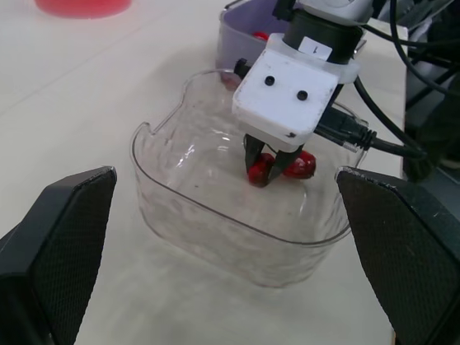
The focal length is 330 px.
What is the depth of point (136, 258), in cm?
22.7
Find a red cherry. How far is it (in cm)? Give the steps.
Location: (303, 167)
Edge pixels: (293, 178), (314, 156)
Size in pixels = sqrt((314 - 293)^2 + (178 - 156)^2) = 30 px
True size ≈ 2.7 cm
Depth = focal length * true size / size in pixels = 330 * 2.7 / 30 = 29.7 cm
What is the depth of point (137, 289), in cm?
21.3
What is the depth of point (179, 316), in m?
0.20
